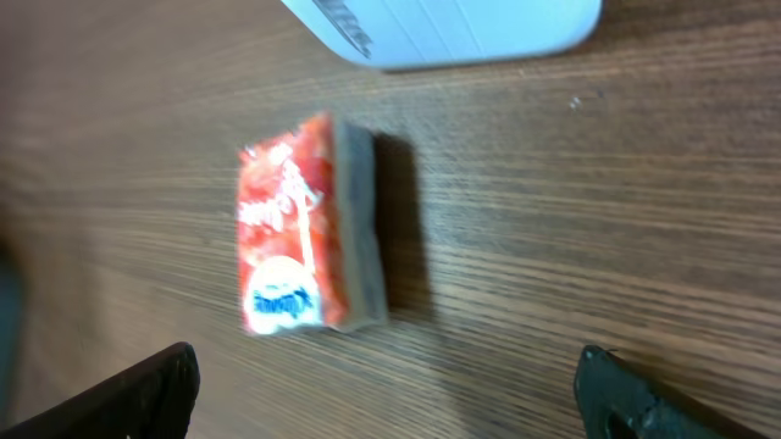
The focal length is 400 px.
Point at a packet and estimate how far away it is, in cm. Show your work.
Location: (310, 268)
Edges: (298, 129), (315, 327)
Size in the image = √((315 - 298)² + (327 - 129)²) = 199 px
Physical size ≈ 6.3 cm
Depth = focal length × physical size / size in the image = 400 × 6.3 / 199 = 12.7 cm
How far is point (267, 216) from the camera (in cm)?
13.2
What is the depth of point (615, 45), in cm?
11.1
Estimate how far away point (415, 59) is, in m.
0.138
